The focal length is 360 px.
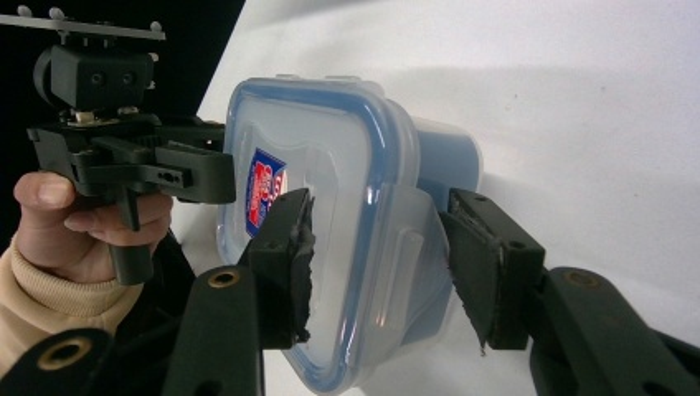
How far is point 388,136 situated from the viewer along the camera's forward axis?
0.08m

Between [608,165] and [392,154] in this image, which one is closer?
[392,154]

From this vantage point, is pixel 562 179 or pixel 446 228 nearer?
pixel 446 228

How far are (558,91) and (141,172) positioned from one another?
0.18 m

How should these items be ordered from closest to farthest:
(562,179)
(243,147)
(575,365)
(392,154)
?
(575,365), (392,154), (562,179), (243,147)

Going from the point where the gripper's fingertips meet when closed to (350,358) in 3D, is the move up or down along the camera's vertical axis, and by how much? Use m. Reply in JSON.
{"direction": "down", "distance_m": 0.030}

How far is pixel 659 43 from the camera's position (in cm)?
10.9

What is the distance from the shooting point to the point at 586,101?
0.393ft

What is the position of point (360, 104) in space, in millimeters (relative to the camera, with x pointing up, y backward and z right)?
(22, -85, 3)

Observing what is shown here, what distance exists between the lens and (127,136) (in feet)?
0.69

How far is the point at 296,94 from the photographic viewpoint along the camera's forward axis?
0.11m

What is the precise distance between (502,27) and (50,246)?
0.920ft

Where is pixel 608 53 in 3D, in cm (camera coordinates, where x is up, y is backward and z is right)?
(4.8, -11.9, 8.7)

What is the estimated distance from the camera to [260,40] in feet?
1.19

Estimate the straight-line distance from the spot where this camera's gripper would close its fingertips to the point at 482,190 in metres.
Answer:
0.05

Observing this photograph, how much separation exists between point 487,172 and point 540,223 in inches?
1.13

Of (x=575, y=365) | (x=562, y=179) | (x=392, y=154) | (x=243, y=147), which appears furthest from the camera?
(x=243, y=147)

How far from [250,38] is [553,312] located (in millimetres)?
401

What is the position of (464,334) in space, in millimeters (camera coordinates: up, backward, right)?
(-47, -124, 40)

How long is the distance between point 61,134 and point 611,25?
0.24m

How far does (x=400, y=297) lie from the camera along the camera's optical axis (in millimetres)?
86

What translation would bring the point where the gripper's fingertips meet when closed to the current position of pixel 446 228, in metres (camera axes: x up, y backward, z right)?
(-0.001, 0.019, 0.016)

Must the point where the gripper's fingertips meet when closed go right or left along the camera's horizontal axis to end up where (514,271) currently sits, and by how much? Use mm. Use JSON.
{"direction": "right", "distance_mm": 23}

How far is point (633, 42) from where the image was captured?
0.12 metres

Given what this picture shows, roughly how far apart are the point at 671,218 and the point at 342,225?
0.291 ft

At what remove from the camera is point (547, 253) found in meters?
0.12
